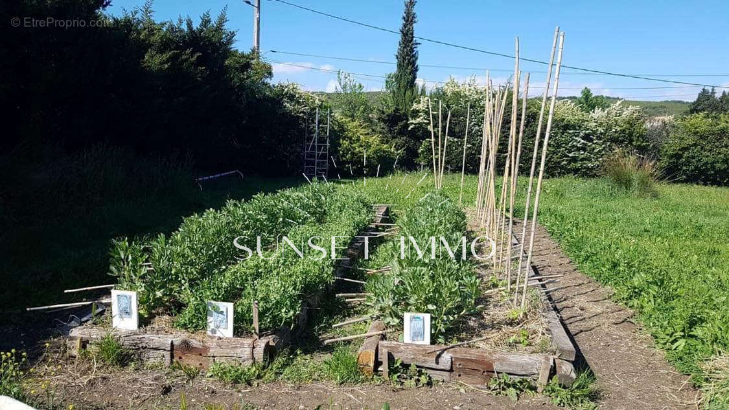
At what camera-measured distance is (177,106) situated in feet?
37.6

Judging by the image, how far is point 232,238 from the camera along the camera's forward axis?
5.39 m

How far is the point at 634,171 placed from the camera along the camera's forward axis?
13039 mm

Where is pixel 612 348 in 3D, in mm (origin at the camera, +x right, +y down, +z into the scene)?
(2056, 1195, 4504)

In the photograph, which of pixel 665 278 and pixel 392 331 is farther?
pixel 665 278

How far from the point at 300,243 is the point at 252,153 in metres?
10.7

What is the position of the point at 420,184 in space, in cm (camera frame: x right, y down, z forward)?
(142, -51, 1377)

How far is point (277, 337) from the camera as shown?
395 centimetres

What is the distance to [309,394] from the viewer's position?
11.6 ft

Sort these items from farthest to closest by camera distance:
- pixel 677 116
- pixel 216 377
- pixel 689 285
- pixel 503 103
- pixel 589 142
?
1. pixel 677 116
2. pixel 589 142
3. pixel 503 103
4. pixel 689 285
5. pixel 216 377

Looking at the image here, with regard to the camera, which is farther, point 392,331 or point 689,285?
point 689,285

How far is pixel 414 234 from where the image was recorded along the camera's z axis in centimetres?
570

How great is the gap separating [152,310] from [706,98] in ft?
135

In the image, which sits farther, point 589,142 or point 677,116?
point 677,116

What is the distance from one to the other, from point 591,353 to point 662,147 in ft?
49.9

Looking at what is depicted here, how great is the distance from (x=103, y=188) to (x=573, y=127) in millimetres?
14013

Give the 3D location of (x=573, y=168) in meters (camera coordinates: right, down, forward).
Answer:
(6.66, -1.18, 17.30)

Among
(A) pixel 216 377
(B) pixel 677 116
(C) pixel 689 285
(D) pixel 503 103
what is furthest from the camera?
(B) pixel 677 116

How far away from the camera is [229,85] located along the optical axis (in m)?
14.0

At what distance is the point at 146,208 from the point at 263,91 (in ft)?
26.9

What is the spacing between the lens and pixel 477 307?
408 cm

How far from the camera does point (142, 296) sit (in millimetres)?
4219

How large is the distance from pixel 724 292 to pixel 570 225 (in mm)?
3676
